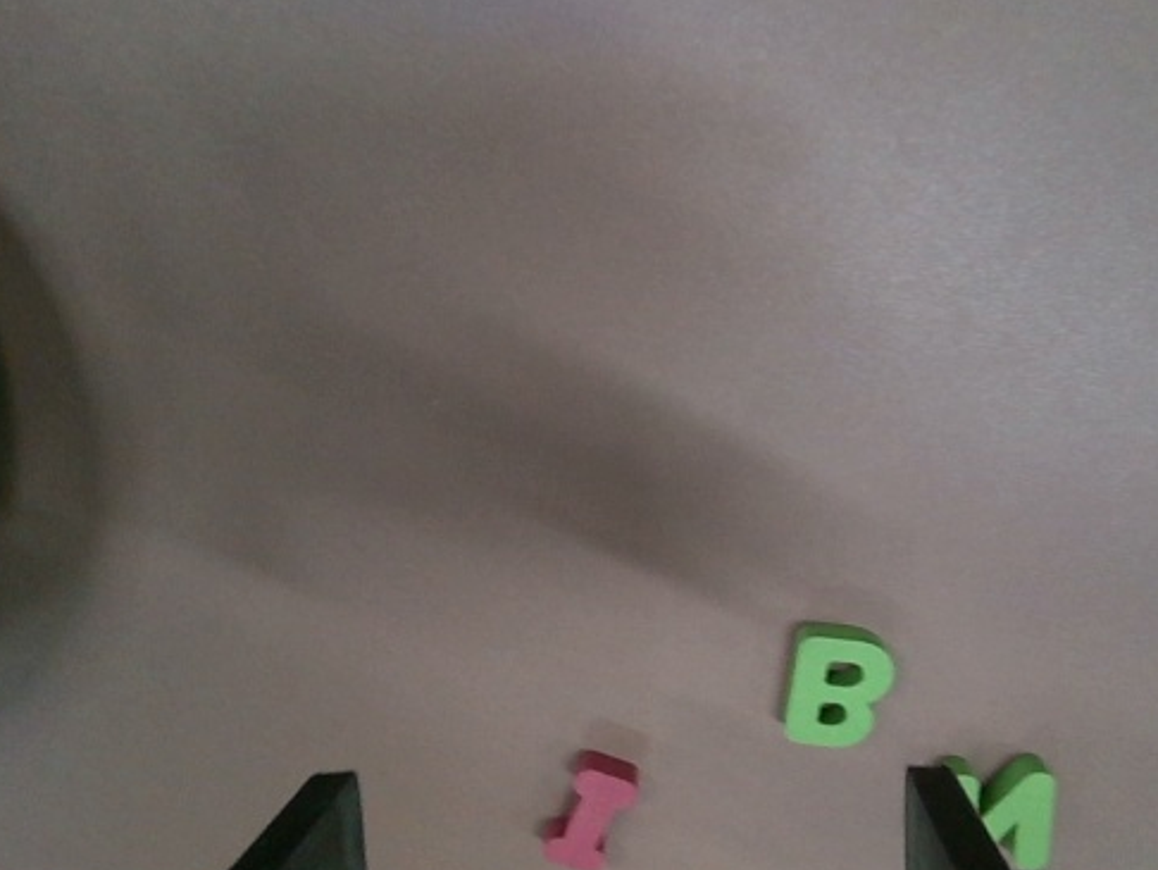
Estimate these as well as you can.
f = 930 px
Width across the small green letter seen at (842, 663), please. That'd be about 2.4 cm.
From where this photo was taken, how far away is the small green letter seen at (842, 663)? Looks like 23.9 cm.
